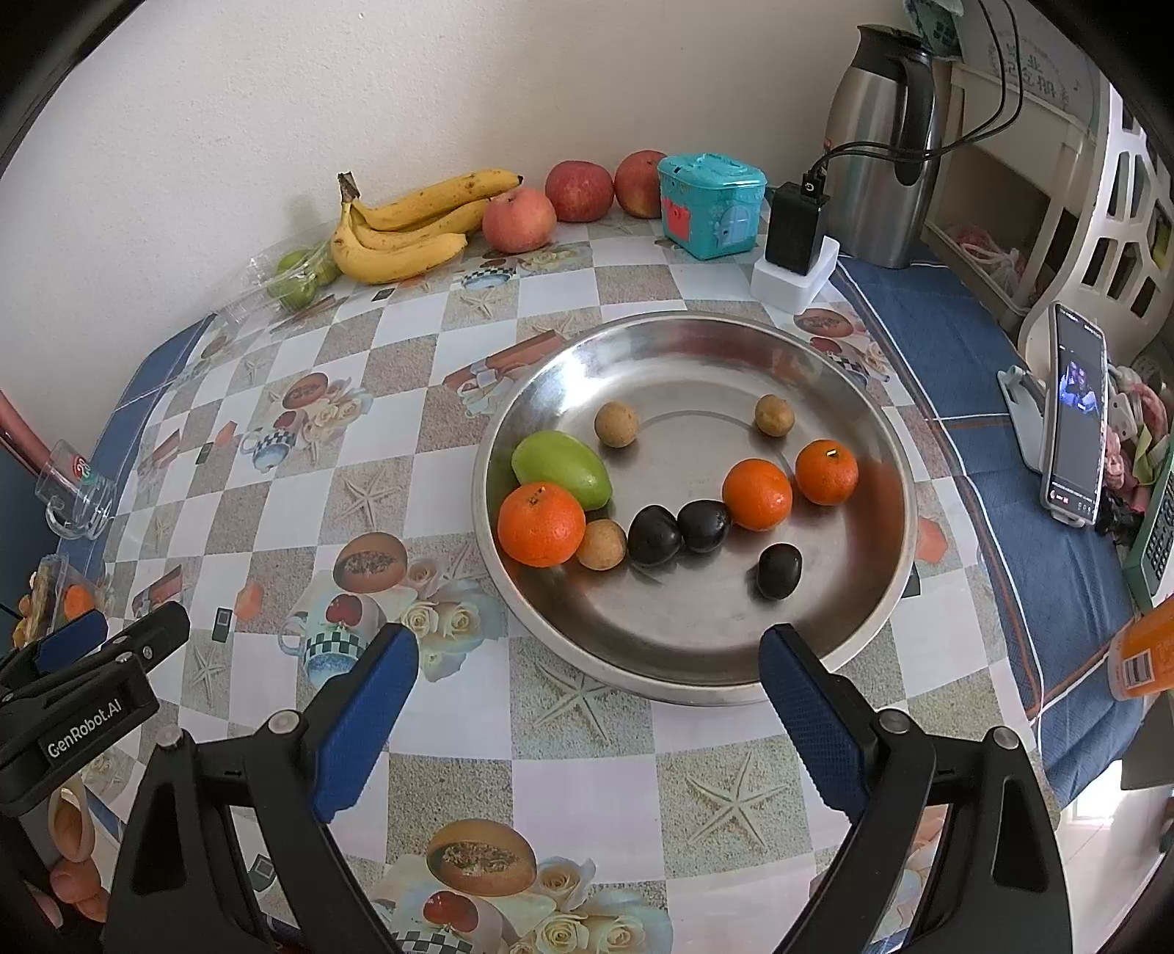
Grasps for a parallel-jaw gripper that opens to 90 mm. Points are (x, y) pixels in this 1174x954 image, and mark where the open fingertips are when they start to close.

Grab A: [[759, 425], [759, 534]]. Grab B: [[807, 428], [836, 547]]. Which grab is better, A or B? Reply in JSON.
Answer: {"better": "B", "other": "misses"}

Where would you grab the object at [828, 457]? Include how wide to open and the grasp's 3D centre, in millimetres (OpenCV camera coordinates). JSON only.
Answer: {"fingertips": [[817, 429], [822, 548]], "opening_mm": 80, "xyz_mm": [133, -12, 230]}

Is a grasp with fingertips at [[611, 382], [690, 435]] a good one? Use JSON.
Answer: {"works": false, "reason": "misses"}

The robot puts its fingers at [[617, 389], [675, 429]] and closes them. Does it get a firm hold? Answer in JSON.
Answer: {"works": false, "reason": "misses"}

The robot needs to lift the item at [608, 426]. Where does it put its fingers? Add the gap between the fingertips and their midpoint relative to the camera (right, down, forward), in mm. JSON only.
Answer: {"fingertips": [[578, 437], [655, 431]], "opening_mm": 46, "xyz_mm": [19, -42, 264]}

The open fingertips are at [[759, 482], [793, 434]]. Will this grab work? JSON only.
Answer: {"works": false, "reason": "finger_hits_object"}

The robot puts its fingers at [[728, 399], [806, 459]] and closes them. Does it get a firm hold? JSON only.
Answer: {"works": false, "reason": "blocked"}

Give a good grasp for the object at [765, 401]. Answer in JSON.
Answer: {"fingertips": [[750, 402], [798, 443]]}

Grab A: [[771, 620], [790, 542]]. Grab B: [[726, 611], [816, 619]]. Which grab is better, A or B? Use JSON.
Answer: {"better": "A", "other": "misses"}

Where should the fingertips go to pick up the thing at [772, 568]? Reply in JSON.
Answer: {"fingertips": [[734, 570], [812, 582]]}

